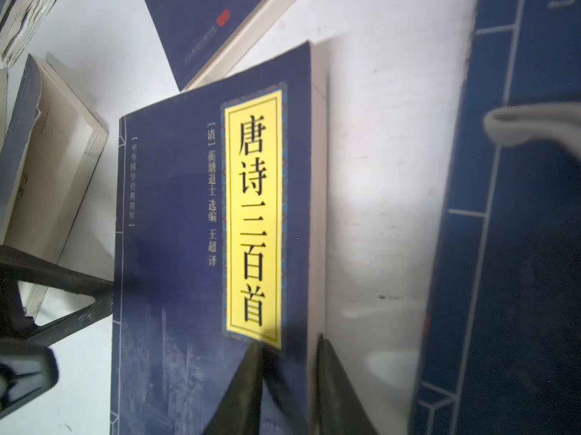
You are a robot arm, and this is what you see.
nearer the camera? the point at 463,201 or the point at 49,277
point at 463,201

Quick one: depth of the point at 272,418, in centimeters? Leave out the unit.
8.8

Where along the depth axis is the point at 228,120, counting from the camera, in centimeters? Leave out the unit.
9.7

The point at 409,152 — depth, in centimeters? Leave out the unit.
7.8

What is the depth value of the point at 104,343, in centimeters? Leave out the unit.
14.6

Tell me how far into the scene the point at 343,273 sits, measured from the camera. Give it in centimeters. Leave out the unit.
8.7

